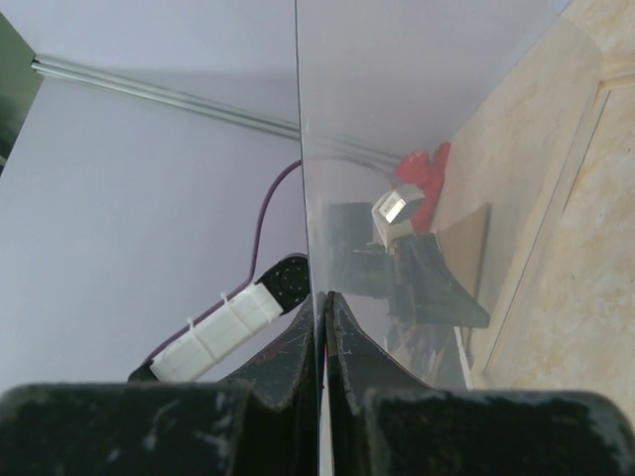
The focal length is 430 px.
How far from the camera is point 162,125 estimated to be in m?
1.019

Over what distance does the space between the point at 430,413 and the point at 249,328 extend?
52.8cm

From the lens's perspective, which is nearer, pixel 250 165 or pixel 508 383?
pixel 508 383

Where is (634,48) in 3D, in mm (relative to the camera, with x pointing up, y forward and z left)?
(164, 354, -274)

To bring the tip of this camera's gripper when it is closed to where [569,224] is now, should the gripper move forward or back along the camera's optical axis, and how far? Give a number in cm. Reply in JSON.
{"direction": "forward", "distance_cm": 23.2}

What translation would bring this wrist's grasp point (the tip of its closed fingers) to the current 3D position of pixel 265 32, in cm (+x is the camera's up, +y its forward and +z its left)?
(37.8, 59.8, 9.3)

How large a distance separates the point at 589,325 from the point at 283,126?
0.834 metres

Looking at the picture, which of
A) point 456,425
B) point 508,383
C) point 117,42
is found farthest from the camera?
point 117,42

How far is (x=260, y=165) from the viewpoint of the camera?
3.360 ft

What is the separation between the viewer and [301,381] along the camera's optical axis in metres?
0.077

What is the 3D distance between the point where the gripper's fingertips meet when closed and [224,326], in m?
0.420

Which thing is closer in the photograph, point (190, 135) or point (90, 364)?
point (90, 364)

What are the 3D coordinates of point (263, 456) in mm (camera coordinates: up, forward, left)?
(-22, 43, 5)

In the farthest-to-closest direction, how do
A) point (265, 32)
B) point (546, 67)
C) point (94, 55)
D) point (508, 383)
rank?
1. point (94, 55)
2. point (265, 32)
3. point (508, 383)
4. point (546, 67)

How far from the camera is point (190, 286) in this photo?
0.946 metres

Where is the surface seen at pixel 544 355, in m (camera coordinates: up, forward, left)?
(-0.105, 0.370, -0.202)

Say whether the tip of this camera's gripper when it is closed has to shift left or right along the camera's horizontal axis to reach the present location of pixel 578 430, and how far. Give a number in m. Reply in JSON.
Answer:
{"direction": "right", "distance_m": 0.016}

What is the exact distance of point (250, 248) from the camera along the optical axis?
978 mm

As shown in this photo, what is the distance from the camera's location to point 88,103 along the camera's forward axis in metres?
1.008

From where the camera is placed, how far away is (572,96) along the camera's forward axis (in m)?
0.287

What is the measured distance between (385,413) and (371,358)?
5.7 cm

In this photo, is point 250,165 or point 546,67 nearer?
point 546,67

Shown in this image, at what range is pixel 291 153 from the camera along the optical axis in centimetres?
104.0

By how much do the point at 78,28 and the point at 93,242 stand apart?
16.90 inches

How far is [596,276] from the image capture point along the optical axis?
1.080 ft

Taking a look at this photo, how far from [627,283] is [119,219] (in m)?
0.939

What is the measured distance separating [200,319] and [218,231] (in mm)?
448
